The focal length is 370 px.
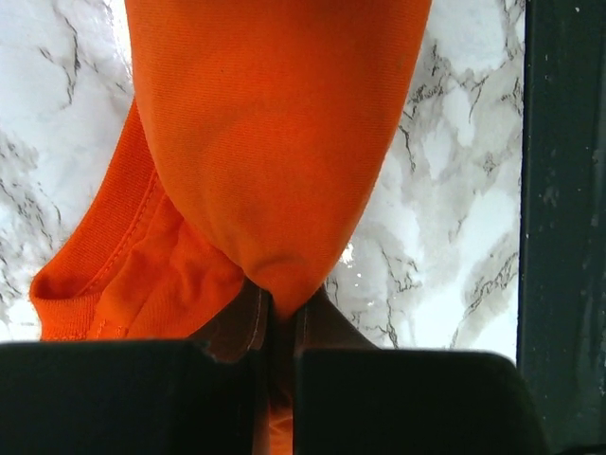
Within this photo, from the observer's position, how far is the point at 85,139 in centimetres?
14.2

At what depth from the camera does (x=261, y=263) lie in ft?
0.341

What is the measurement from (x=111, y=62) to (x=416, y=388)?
153 mm

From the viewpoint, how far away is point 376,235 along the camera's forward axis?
7.13 inches

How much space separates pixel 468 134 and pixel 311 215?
0.386 feet

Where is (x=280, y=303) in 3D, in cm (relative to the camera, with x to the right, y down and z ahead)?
(-0.7, 2.0, 10.5)

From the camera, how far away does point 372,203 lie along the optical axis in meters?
0.176

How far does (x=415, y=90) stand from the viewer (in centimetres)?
16.5

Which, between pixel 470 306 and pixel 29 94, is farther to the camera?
pixel 470 306

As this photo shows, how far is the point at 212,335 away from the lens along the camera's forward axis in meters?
0.083

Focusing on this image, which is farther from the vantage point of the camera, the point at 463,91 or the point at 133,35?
the point at 463,91

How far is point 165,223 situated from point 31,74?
0.070 m

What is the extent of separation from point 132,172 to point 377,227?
0.361 feet

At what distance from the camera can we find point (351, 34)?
3.44 inches

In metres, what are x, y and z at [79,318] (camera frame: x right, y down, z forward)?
(-0.088, 0.033, 0.143)

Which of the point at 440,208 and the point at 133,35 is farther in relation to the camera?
the point at 440,208

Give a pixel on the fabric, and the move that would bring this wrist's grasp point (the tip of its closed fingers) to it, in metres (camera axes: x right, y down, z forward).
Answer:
(276,143), offset (-0.001, -0.041, -0.056)

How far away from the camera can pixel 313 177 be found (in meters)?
0.095
